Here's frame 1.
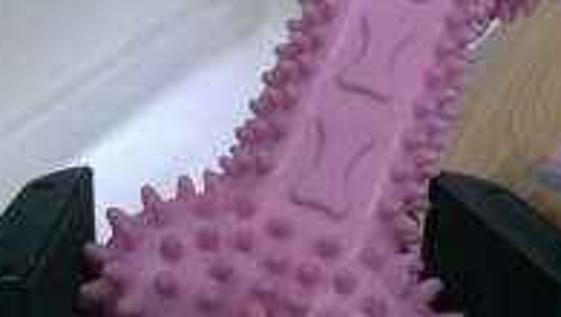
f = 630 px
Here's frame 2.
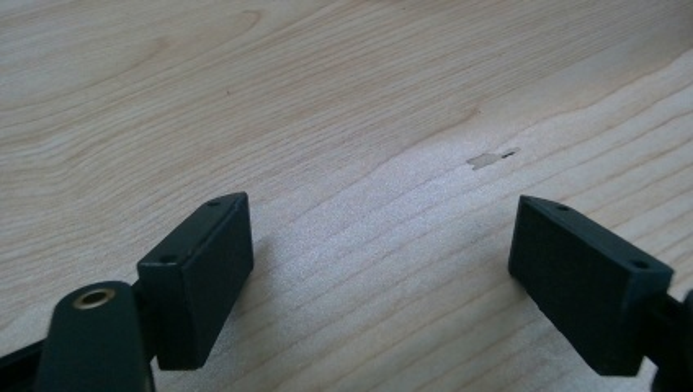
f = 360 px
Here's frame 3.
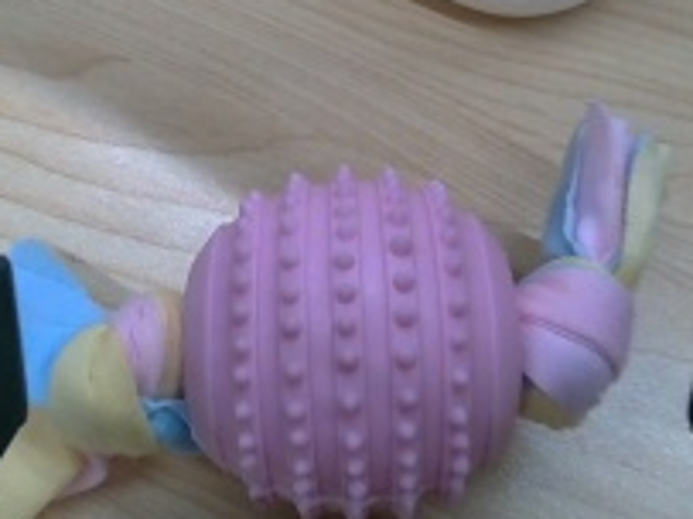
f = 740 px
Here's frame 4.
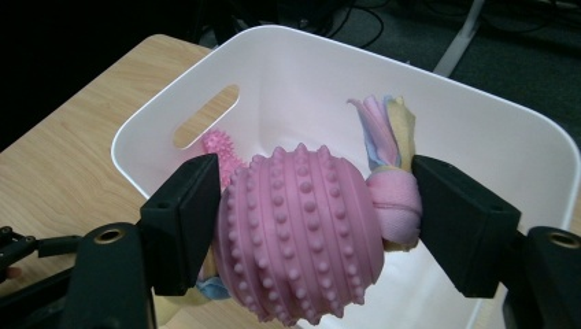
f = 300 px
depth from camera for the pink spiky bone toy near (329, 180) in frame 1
0.081 m

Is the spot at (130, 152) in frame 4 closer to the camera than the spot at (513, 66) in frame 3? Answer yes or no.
no

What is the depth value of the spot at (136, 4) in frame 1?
0.331 m

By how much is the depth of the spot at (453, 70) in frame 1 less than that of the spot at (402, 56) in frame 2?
0.055 m

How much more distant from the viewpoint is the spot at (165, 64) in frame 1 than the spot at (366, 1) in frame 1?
0.261 m

